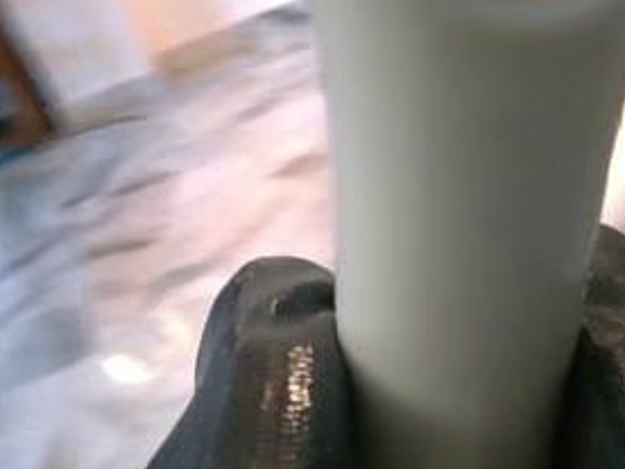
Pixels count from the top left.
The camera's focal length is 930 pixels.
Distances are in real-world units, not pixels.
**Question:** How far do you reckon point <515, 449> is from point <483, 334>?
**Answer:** 0.5 in

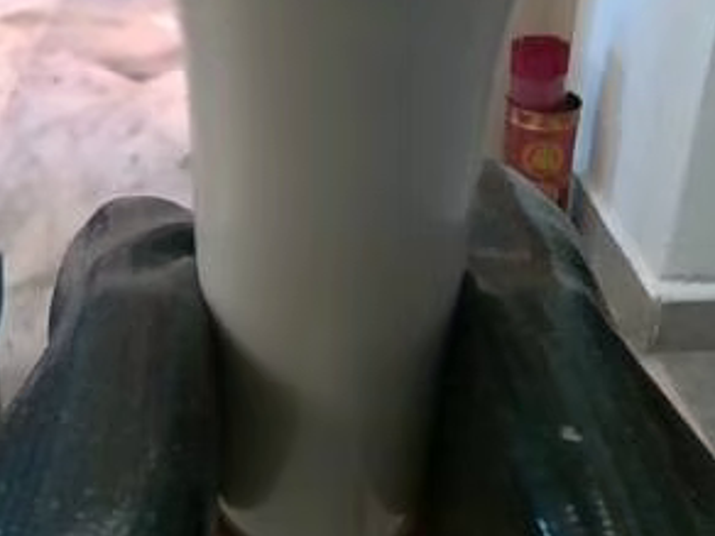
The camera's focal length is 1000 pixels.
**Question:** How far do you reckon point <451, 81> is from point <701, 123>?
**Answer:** 45.6 in

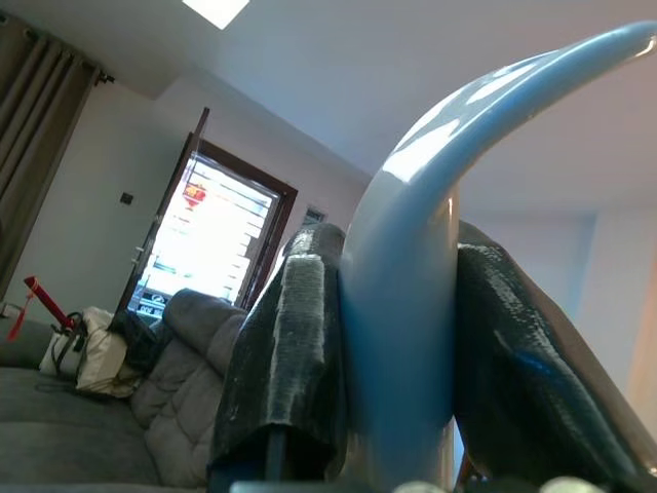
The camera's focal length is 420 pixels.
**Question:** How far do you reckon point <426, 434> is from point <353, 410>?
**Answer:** 0.5 in

